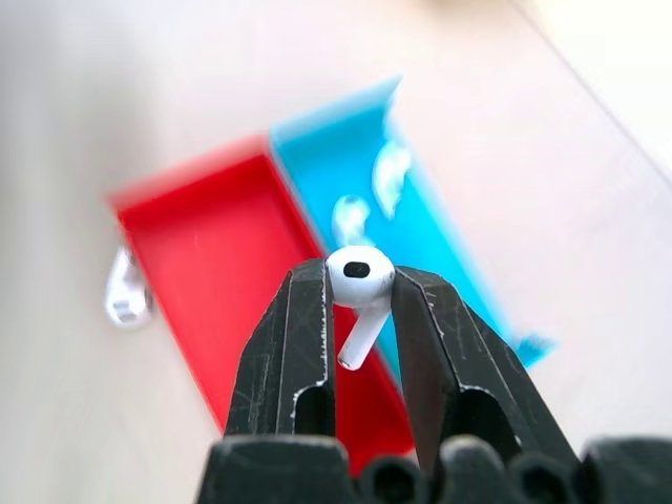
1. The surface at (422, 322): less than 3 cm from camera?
No
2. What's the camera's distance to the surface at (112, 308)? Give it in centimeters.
About 18.3 cm
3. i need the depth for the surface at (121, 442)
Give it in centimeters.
About 17.2 cm
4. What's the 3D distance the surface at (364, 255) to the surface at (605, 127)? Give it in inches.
About 9.3 in
